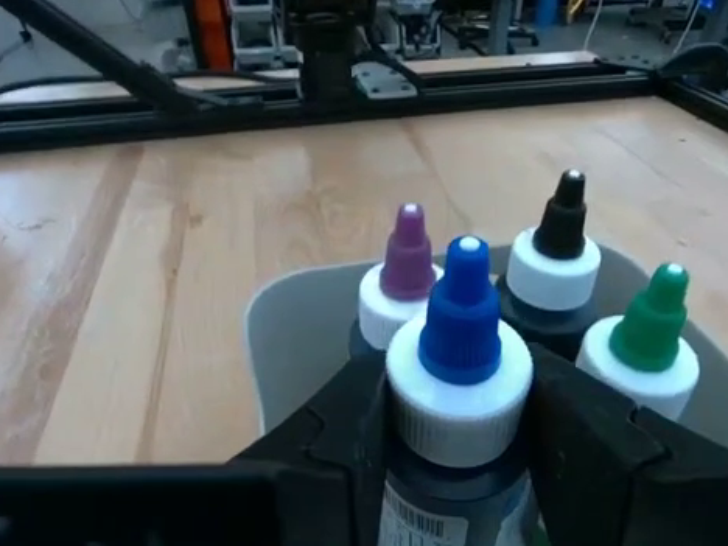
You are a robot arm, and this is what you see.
The estimated distance from the purple-capped bottle near column 405, row 282 to the blue-capped bottle near column 459, row 389 is 5.1 cm.
The estimated distance from the surface at column 542, row 462 to the surface at column 462, row 493 is 1.5 cm.
The estimated distance from the surface at column 548, row 293 to the surface at column 465, row 161 is 29.9 cm.
The estimated distance from the surface at column 450, row 523 to the surface at column 3, row 416 is 22.9 cm.
When the surface at column 548, row 293 and the blue-capped bottle near column 459, row 389 are compared by camera distance, the farther is the surface at column 548, row 293.
In this image, the depth of the purple-capped bottle near column 405, row 282 is roughly 13.2 cm.
With the surface at column 462, row 493 set to zero depth, the surface at column 3, row 416 sits at 15.0 cm.
Measured from the camera, the farther of the surface at column 542, row 462 and the surface at column 465, row 161 is the surface at column 465, row 161.
